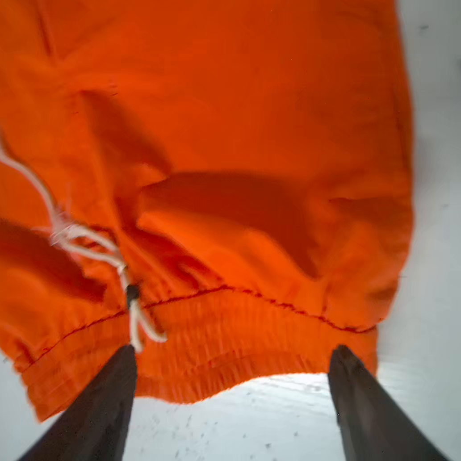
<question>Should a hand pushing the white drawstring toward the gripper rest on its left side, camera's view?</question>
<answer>yes</answer>
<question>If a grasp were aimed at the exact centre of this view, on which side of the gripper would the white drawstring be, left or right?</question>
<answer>left</answer>
